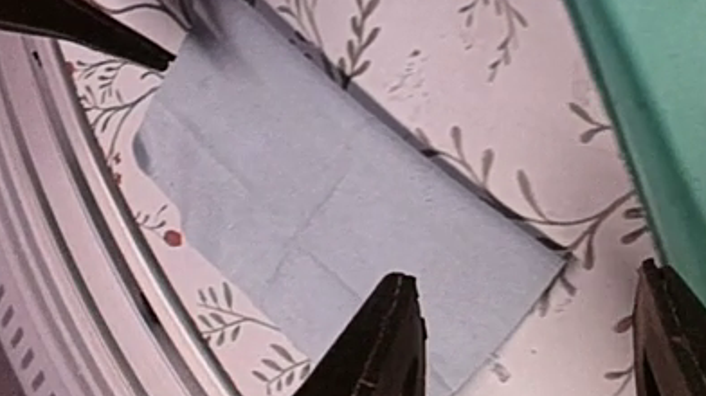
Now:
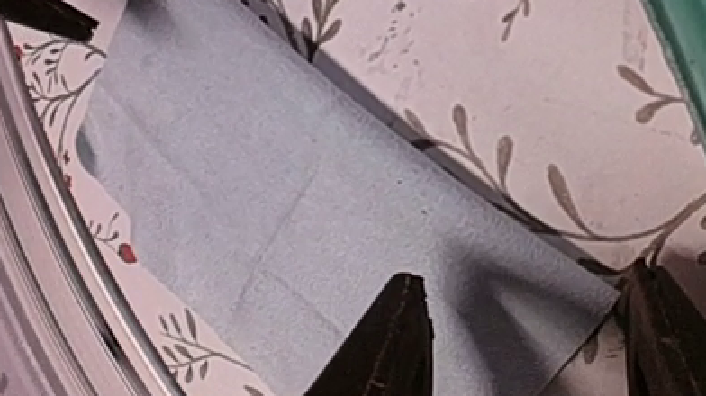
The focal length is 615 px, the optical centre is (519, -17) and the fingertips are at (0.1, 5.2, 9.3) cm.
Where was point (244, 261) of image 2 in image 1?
[282, 242]
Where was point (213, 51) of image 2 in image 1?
[263, 78]
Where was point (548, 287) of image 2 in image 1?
[515, 258]
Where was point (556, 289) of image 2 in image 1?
[521, 260]
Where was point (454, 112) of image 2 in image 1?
[452, 131]
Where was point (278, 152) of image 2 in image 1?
[316, 156]
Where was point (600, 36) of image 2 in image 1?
[557, 82]
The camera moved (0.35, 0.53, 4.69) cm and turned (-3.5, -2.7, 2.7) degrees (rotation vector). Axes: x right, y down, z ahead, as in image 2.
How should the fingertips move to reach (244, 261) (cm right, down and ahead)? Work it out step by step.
Same point in image 1: (282, 242)
Lens distortion: too large to triangulate
Depth ~ 11.9 cm
Right of the camera ~ -6.2 cm
Down from the camera ~ 6.3 cm
Offset = (right, down, depth) - fingertips = (-6.2, 6.3, 11.9) - (0.1, 5.2, 9.3) = (-6.3, 1.1, 2.6) cm
Between the fingers? no
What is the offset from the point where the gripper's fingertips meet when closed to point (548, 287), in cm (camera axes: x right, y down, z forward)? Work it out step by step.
Same point in image 1: (515, 258)
Lens distortion: large, but it has little effect on this depth
Without the rotation = (515, 258) rotated by (3.5, 2.7, -2.7) degrees = (556, 214)
Shift in y = 214 - 287 = -73 px
Pixels from centre = 214 - (-17) = 231 px
Depth = (focal length * move down - pixels from centre * move ahead) / shift = (615 * 0.53 - 231 * 4.69) / (-73) = (325.95 - 1083.39) / (-73) = -757.44 / (-73) = 10.4 cm
Right of the camera ~ 0.5 cm
Down from the camera ~ 5.6 cm
Offset = (right, down, depth) - fingertips = (0.5, 5.6, 10.4) - (0.1, 5.2, 9.3) = (0.4, 0.4, 1.1) cm
Between the fingers? maybe
